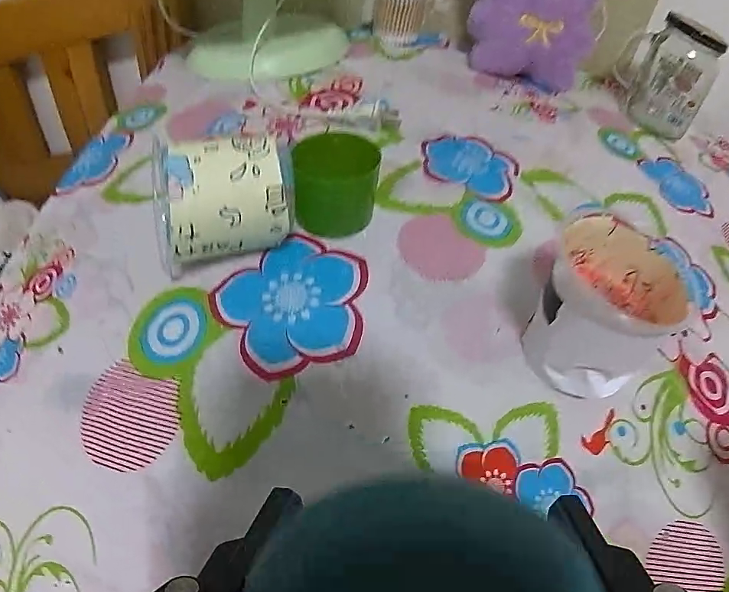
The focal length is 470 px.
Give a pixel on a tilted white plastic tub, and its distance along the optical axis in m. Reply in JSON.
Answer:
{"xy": [616, 309], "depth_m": 0.170}

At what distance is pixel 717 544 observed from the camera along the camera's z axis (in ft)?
0.56

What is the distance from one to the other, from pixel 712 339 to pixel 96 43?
749mm

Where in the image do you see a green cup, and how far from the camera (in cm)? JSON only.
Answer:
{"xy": [336, 186], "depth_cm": 25.1}

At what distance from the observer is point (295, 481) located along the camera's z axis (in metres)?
0.19

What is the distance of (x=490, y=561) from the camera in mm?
69

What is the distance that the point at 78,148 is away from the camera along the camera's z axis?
622 mm

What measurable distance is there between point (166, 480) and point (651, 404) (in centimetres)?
25.4

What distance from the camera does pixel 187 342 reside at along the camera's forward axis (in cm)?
23.2

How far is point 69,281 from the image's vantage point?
25.5 cm

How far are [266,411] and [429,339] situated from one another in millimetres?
90

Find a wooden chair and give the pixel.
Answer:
[26, 63]

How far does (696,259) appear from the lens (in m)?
0.30

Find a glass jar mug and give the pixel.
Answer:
(678,71)

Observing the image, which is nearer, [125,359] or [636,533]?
[636,533]

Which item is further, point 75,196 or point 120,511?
point 75,196

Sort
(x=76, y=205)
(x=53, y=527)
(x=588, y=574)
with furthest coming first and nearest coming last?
(x=76, y=205), (x=53, y=527), (x=588, y=574)

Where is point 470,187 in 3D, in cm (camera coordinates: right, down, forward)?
(7.3, -7.9, 32.3)

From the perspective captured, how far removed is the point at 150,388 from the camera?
0.21 m

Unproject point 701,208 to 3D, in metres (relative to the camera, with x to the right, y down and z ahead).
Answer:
(0.305, -0.096, 0.352)
